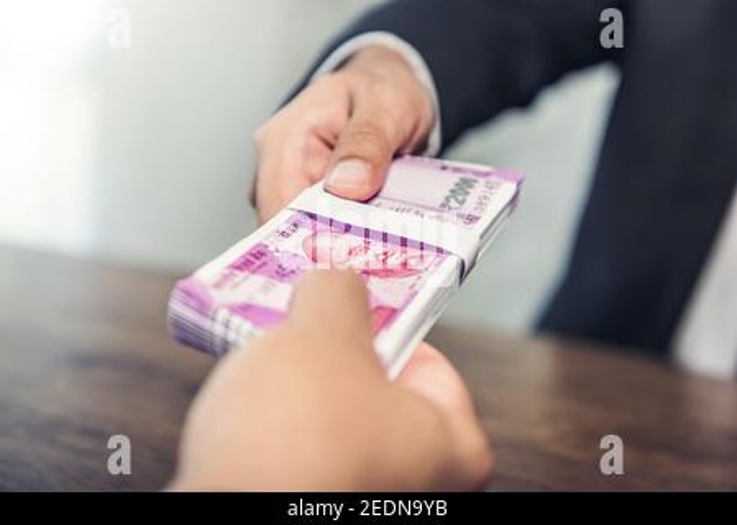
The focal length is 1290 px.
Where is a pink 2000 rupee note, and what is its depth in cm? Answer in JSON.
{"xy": [353, 246], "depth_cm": 48.3}
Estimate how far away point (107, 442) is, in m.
0.576
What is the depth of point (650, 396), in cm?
71.3
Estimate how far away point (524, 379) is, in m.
0.721
